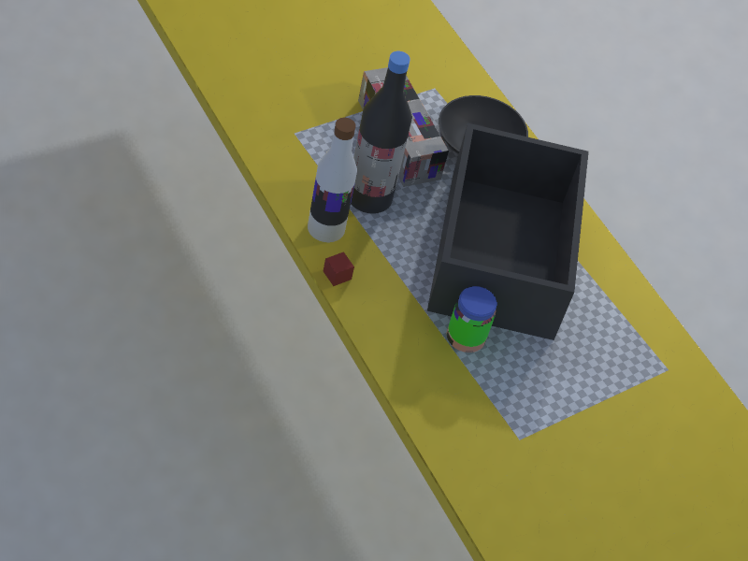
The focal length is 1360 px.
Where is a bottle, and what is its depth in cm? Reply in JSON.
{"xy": [334, 185], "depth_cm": 203.8}
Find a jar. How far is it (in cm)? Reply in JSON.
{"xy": [471, 319], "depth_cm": 198.0}
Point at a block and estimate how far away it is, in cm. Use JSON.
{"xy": [338, 268], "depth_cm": 206.7}
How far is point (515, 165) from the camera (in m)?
2.221
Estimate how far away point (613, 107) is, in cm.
335.3
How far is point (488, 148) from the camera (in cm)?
220.1
